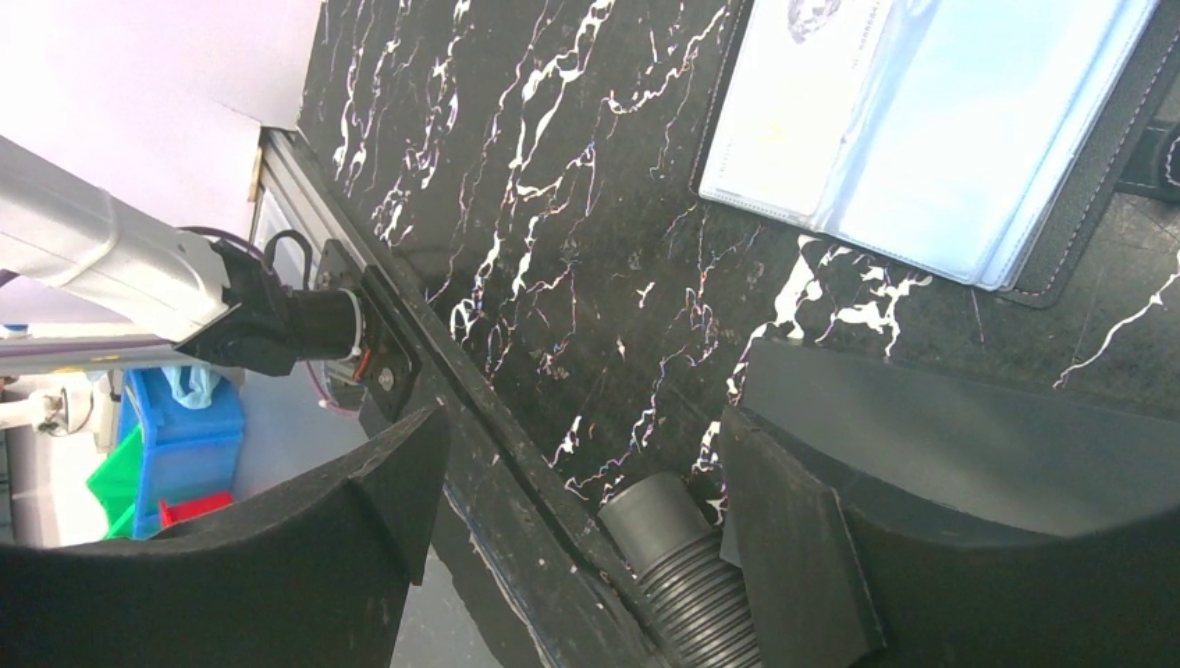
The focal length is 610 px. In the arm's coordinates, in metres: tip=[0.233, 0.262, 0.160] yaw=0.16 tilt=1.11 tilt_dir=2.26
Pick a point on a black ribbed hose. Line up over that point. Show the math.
Black ribbed hose: pixel (665, 536)
Where the gripper would land: (802, 390)
Error right in the picture ≈ -0.063 m
Error up in the picture ≈ -0.069 m
Picture right, in the arm's axes = (cos(yaw), sin(yaw)) = (cos(0.16), sin(0.16)) = (0.987, 0.159)
Picture up, in the arm's axes = (-sin(yaw), cos(yaw)) = (-0.159, 0.987)
Move = error right * picture right + error up * picture up = -0.063 * (0.987, 0.159) + (-0.069) * (-0.159, 0.987) = (-0.051, -0.078) m
Target = tip + move = (0.233, 0.262) + (-0.051, -0.078) = (0.182, 0.184) m
Distance to move = sqrt((-0.051)^2 + (-0.078)^2) = 0.093 m
Lined up before the move (within 0.02 m)? 0.093 >= 0.02, so no
